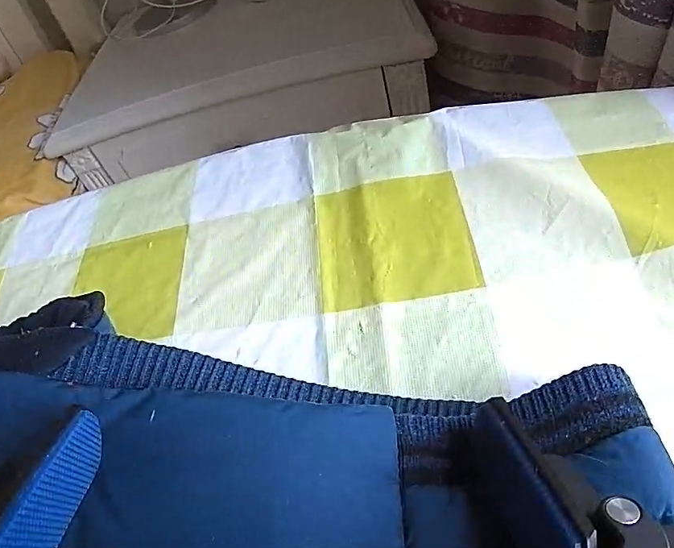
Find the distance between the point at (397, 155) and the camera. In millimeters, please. 205 millimeters
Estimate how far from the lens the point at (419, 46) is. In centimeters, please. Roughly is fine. 53 centimeters
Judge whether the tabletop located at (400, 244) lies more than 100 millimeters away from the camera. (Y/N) Y
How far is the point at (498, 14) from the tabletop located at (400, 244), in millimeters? 491 millimeters
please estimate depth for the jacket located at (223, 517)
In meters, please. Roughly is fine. 0.10 meters
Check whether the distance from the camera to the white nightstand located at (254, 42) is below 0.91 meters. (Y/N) Y
